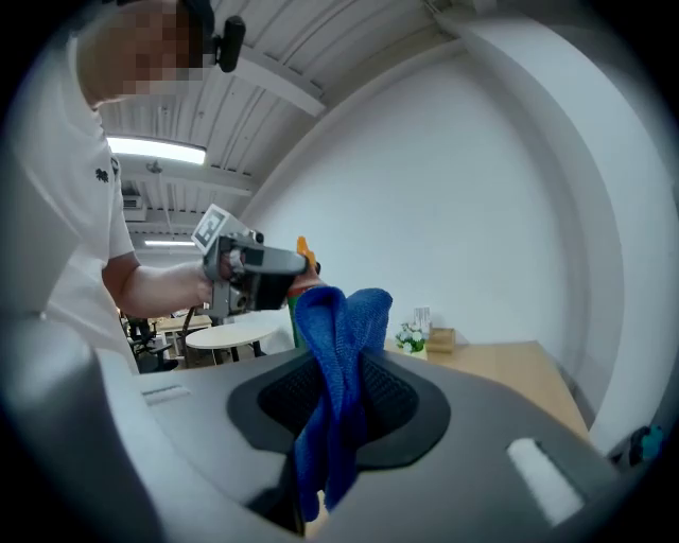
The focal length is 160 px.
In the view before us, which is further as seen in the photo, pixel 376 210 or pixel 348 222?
pixel 348 222

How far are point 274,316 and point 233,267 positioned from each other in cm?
197.6

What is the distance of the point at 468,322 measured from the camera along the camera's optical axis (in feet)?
2.088

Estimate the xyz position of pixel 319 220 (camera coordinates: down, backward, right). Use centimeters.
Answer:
(-41.0, -131.8, -17.6)

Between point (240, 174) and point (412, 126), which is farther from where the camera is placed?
point (240, 174)

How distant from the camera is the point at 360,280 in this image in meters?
1.064

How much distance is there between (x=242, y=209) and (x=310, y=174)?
1.843m

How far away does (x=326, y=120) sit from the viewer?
1119 millimetres

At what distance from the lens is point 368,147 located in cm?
98.7

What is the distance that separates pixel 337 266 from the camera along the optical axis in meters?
1.193

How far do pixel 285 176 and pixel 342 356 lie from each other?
2.096 metres

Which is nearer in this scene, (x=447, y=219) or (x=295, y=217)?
(x=447, y=219)

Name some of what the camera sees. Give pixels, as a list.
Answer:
- blue cloth (337,371)

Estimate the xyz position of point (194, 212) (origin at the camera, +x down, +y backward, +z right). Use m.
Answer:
(-1.198, -2.630, -3.131)

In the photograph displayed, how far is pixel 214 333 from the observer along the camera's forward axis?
1350mm

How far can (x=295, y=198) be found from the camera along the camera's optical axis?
1.563 meters

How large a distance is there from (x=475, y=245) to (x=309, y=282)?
2.711ft

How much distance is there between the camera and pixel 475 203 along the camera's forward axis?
0.618m
